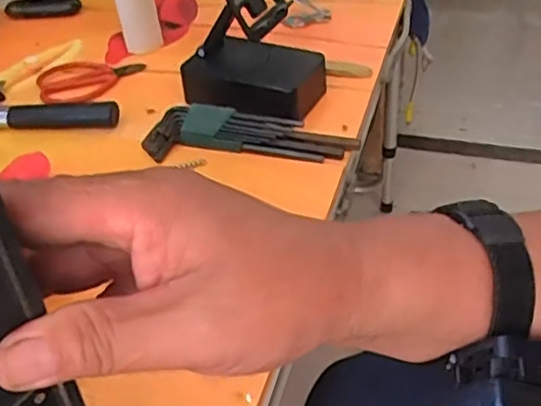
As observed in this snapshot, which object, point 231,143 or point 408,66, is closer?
point 231,143

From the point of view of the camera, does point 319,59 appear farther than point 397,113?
No

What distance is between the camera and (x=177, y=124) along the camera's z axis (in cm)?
57.2

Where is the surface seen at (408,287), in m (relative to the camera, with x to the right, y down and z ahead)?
(0.051, 0.031, 0.241)

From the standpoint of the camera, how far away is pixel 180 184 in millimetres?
223

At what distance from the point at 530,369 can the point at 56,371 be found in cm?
17.1

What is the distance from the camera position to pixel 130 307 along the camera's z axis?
21.1 cm

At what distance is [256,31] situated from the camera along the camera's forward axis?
544 millimetres

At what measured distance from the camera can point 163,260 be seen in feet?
0.721

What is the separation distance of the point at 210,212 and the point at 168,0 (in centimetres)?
65.8

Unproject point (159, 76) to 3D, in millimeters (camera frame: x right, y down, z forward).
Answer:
(-110, -127, 660)

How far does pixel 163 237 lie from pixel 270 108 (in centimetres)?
38.3

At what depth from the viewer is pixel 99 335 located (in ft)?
0.674

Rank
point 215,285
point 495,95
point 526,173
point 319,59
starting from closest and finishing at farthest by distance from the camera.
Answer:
point 215,285 → point 319,59 → point 526,173 → point 495,95

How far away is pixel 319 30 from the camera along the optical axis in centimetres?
71.0

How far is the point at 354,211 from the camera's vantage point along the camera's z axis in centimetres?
122.2

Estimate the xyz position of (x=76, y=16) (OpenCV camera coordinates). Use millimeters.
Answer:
(-228, -221, 786)

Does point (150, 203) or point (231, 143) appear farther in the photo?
point (231, 143)

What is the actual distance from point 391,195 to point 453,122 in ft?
0.956

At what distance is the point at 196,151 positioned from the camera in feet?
1.836

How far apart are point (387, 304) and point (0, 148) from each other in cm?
44.8

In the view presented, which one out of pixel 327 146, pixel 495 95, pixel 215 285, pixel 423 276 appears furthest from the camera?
pixel 495 95

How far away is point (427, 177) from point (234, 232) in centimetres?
114.5
